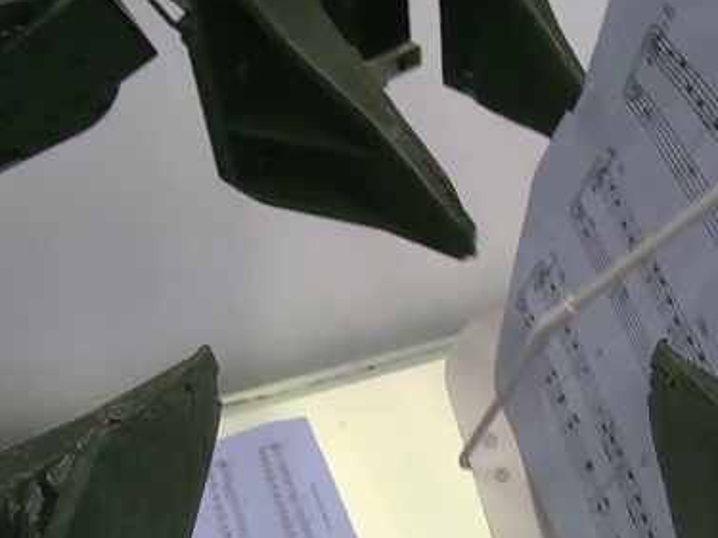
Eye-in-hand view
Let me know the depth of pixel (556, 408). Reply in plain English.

The distance from the camera to pixel (556, 408) is 0.222 m.

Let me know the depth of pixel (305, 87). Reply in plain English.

The distance from the camera to pixel (305, 87) is 0.208 m.

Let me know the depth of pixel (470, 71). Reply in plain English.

The distance from the camera to pixel (470, 71) is 0.265 m.

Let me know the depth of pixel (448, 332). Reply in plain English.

The distance from the camera to pixel (448, 332) is 0.925 m.

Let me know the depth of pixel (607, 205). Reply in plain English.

The distance from the camera to pixel (607, 205) is 0.195 m.

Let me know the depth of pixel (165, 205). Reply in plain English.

The distance from the camera to pixel (165, 205) is 0.679 m.

